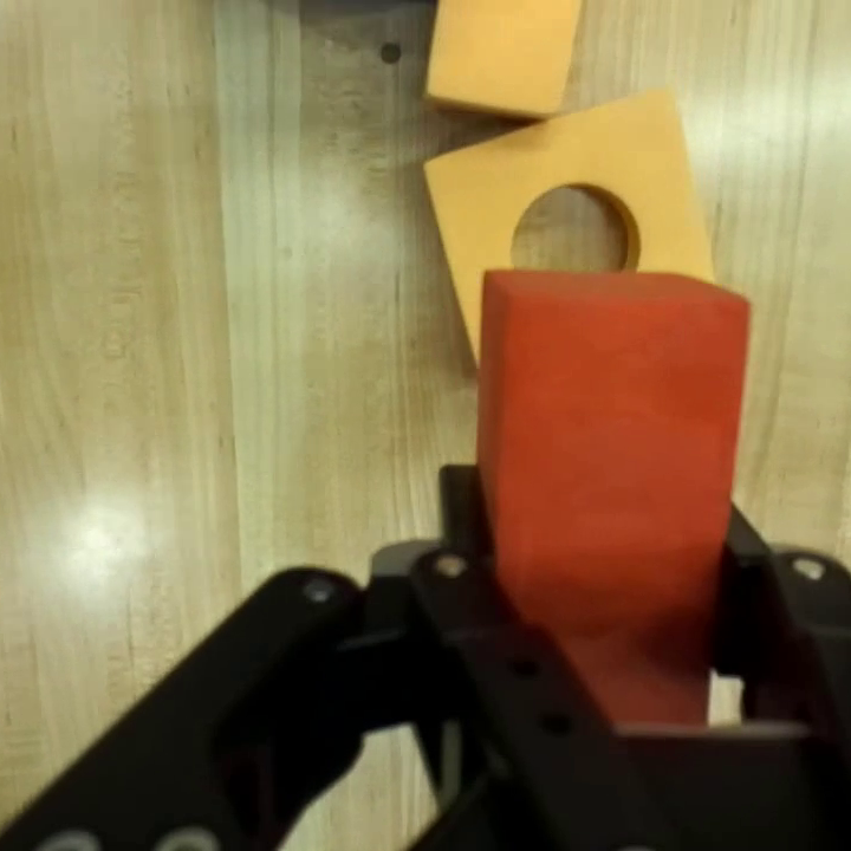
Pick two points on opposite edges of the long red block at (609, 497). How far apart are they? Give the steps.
Physical size: about 3.8 cm
Opposite edges: (484, 492), (730, 502)
Size in pixels = sqrt((730 - 484)^2 + (502 - 492)^2) = 246 px
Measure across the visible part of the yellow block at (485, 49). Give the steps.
Physical size: about 3.7 cm
Opposite edges: (433, 42), (571, 61)
Size in pixels = sqrt((571 - 433)^2 + (61 - 42)^2) = 139 px
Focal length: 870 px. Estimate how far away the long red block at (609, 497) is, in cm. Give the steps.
Distance = focal length * physical size / size in pixels = 870 * 3.8 / 246 = 13.4 cm
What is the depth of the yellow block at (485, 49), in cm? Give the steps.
Distance = focal length * physical size / size in pixels = 870 * 3.7 / 139 = 23.2 cm
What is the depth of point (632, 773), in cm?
7.7
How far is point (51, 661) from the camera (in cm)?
32.2
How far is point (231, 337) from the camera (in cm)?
28.8
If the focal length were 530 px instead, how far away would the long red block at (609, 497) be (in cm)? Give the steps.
Distance = focal length * physical size / size in pixels = 530 * 3.8 / 246 = 8.2 cm
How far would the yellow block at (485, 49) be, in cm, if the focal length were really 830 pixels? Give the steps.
Distance = focal length * physical size / size in pixels = 830 * 3.7 / 139 = 22.1 cm
